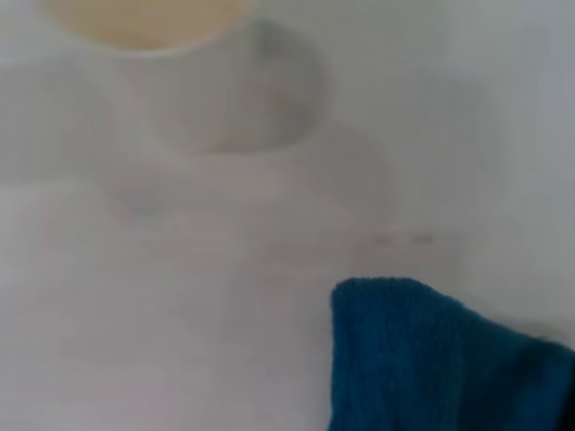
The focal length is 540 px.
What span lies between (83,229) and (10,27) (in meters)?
0.112

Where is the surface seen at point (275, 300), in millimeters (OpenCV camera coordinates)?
(-8, 38, 246)

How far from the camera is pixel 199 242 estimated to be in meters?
0.253

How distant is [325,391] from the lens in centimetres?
23.5

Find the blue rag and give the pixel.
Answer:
(432, 358)

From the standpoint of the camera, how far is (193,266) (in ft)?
0.821

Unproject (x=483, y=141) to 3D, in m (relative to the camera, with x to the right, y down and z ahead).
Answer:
(0.089, -0.035, 0.257)

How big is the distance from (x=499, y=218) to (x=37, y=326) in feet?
0.696

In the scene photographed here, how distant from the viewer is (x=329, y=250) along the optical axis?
0.819ft

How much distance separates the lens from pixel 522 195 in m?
0.249

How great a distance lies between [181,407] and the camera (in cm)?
23.3

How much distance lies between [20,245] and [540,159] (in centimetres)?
24.3

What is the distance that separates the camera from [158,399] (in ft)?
0.767

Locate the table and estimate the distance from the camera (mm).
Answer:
[179,314], 245 mm

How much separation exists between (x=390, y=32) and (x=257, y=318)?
15.5cm

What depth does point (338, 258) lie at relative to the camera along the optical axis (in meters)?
0.249
